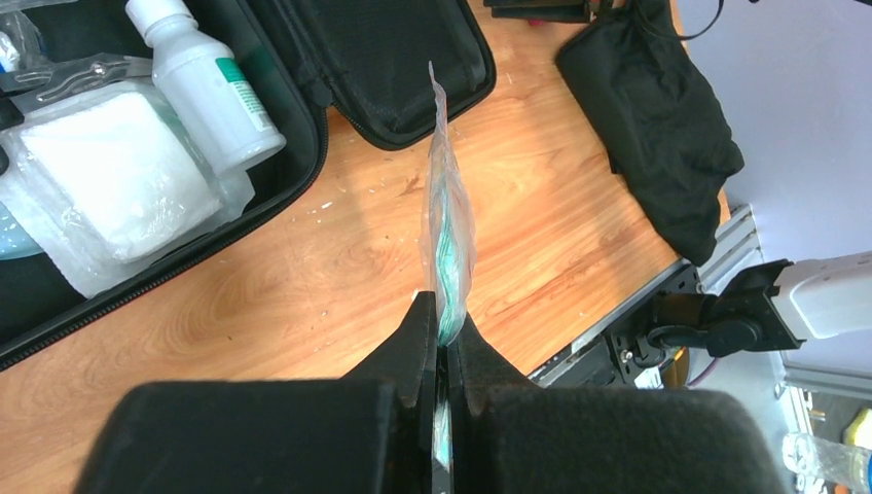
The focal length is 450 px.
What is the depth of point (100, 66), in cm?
23.4
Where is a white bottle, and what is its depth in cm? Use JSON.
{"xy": [197, 77], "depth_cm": 23.6}
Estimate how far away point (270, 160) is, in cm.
29.0
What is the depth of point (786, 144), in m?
0.630
